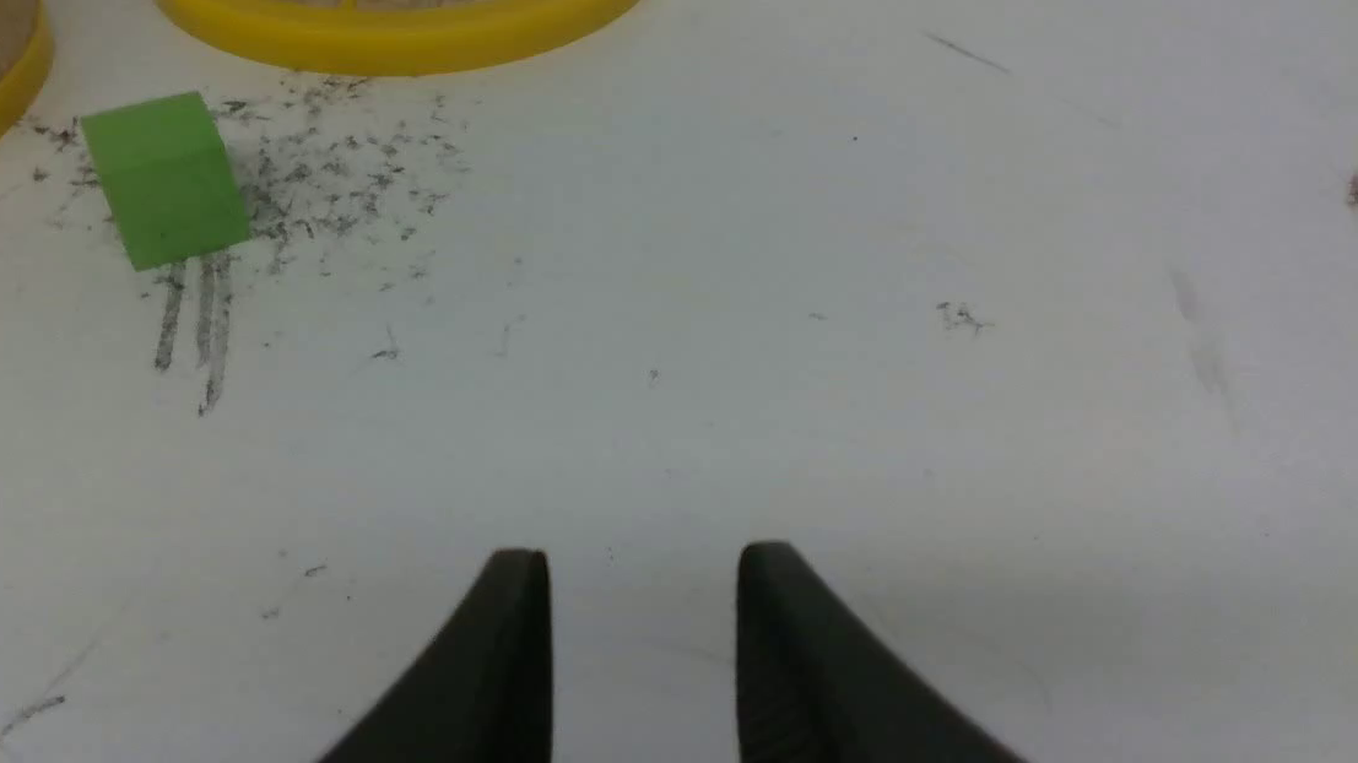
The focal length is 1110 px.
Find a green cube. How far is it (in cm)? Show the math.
Location: (156, 145)
Opposite edges: (143, 103), (191, 255)
Size in pixels = sqrt((191 - 143)^2 + (255 - 103)^2) = 159 px
True size: about 4.7 cm
Distance = focal length * true size / size in pixels = 1110 * 4.7 / 159 = 32.8 cm
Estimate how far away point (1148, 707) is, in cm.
23.4
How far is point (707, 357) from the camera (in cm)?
31.0
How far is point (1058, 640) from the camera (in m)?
0.246
